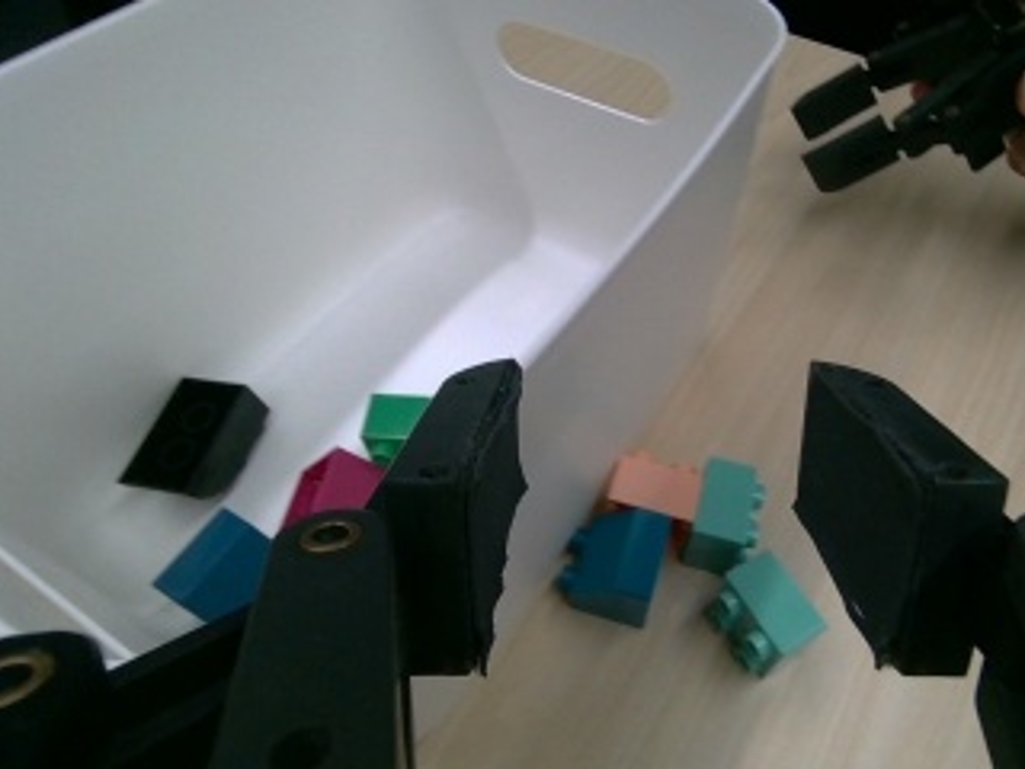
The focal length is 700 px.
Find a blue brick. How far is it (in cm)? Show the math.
Location: (606, 581)
Opposite edges: (598, 613), (627, 511)
Apparent span = sqrt((627 - 598)^2 + (613 - 511)^2) = 106 px
Physical span: about 3.7 cm
Depth = focal length * physical span / apparent span = 700 * 3.7 / 106 = 24.4 cm
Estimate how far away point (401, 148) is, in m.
0.331
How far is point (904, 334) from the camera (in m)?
0.342
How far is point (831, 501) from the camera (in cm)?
9.4
